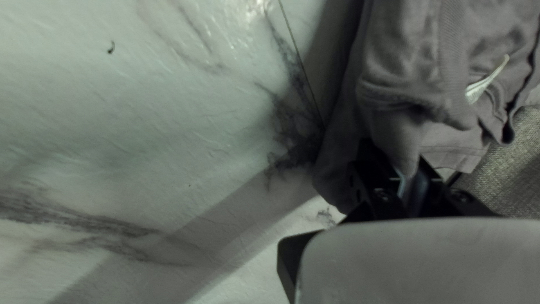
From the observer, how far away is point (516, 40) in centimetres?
17.9

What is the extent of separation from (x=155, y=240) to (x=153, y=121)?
0.083m

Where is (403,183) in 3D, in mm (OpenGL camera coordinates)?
(58, -12, -122)

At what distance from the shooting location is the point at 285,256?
98 millimetres

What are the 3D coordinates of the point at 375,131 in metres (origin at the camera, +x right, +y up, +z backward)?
(0.054, 0.010, -0.139)

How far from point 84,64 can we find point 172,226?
10.5cm

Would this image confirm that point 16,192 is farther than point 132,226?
No

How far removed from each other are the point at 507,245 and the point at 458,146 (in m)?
0.147

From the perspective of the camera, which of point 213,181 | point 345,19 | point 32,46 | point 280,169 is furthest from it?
point 280,169

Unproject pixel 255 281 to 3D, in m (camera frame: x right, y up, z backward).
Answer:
(-0.006, -0.117, -0.271)

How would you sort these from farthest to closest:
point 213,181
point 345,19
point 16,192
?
1. point 213,181
2. point 345,19
3. point 16,192

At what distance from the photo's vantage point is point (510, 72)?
7.71 inches

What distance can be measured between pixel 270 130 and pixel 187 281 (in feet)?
0.436

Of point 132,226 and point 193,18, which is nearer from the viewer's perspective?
point 193,18

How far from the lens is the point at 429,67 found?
0.128m

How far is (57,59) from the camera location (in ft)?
0.341

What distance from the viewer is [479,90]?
18.1 centimetres

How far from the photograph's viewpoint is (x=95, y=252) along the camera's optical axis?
16.3cm

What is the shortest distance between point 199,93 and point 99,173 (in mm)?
59

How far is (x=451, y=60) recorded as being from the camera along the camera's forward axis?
130 millimetres

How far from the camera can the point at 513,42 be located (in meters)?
0.178

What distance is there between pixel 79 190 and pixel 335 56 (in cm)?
14.5
